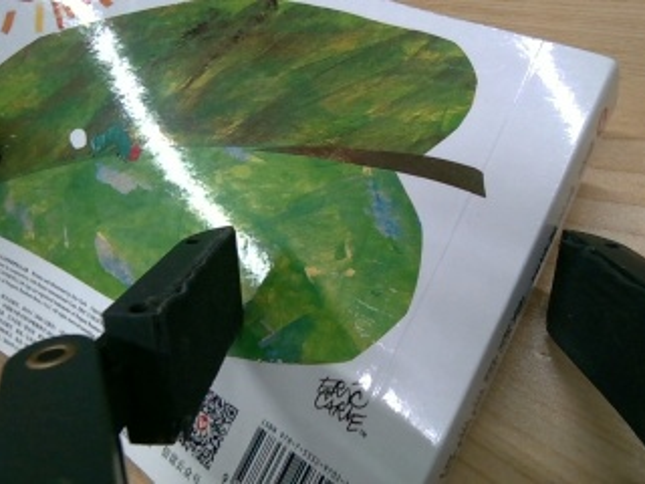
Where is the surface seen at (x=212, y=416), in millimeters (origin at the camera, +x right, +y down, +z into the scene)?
(-21, 34, 87)

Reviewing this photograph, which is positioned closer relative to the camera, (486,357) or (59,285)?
(486,357)

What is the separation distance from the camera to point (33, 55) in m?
0.140

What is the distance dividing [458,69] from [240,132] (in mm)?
52

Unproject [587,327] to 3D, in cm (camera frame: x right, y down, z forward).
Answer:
(4.7, 1.5, 7.4)

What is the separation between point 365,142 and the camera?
3.75 inches

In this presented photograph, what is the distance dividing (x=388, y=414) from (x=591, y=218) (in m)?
0.076

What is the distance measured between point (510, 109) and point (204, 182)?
70mm

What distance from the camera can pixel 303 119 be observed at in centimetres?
10.2

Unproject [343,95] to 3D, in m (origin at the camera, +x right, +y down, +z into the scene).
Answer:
(0.005, -0.034, 0.101)

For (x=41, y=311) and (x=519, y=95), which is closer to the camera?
(x=519, y=95)

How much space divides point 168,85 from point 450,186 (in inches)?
3.13

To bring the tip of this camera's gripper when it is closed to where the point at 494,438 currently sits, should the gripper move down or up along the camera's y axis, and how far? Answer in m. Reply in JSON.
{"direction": "down", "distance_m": 0.037}

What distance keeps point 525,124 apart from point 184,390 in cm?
7.9

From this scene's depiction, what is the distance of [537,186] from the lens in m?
0.081

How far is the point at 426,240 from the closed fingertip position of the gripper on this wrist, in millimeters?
27

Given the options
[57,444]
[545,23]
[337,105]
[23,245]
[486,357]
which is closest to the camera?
[57,444]

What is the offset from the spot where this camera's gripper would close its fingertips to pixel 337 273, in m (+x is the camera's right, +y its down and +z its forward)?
(-0.015, 0.000, -0.023)

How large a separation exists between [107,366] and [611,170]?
125 millimetres

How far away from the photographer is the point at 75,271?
4.24 inches

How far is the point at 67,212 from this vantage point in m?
0.125

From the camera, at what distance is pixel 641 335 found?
62 mm

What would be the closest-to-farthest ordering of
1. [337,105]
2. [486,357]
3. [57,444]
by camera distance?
[57,444]
[486,357]
[337,105]

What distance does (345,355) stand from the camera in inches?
3.24

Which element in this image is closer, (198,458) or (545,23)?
(198,458)

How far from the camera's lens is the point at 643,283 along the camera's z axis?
6.2 centimetres

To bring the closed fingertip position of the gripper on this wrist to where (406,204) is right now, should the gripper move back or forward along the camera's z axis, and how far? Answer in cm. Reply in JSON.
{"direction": "back", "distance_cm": 2.3}
